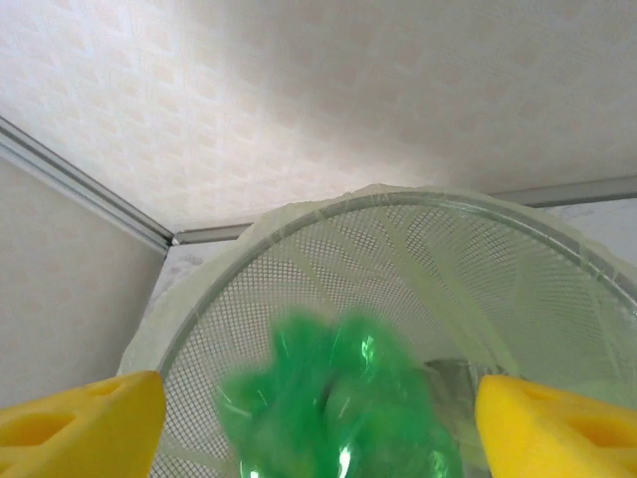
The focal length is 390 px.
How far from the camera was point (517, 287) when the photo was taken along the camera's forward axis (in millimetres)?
212

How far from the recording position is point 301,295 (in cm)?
27.4

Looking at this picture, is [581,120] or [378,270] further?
[581,120]

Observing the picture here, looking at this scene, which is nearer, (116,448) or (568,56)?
(116,448)

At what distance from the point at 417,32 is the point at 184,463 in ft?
1.218

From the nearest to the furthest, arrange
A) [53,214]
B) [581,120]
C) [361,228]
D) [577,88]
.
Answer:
[361,228]
[577,88]
[581,120]
[53,214]

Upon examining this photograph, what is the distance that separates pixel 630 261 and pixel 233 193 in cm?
52.4

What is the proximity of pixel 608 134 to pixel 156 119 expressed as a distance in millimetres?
522

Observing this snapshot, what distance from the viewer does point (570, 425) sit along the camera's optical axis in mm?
68

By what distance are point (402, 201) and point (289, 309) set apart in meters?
0.116

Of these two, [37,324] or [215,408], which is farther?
[37,324]

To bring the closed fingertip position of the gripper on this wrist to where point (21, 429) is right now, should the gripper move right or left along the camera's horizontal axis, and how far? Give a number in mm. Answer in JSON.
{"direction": "left", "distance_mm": 54}

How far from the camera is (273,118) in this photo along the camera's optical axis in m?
0.464

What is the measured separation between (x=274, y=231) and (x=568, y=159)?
37.9cm

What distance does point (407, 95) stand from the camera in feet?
1.312

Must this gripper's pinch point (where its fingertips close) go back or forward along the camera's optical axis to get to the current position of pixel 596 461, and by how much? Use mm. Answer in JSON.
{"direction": "back", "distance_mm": 37}

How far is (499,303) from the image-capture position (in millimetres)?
245

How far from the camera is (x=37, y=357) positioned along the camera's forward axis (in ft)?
2.033

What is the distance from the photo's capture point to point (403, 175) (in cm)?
52.0

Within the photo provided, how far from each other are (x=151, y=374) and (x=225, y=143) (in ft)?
1.555

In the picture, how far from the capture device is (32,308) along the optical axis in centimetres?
62.0

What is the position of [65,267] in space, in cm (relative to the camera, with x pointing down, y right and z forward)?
(4.3, -43.7, 67.0)

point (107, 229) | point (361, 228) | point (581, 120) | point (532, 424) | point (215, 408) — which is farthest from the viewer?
point (107, 229)

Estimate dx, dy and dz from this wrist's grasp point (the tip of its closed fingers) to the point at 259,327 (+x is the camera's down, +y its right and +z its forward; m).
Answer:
(0.023, -0.042, 0.181)

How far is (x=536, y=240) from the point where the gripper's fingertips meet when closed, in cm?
12.9

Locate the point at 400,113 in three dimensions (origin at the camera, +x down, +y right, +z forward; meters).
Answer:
(-0.140, 0.089, 0.424)

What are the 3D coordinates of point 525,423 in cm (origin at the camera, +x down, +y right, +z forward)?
(3.4, 3.9, 7.3)
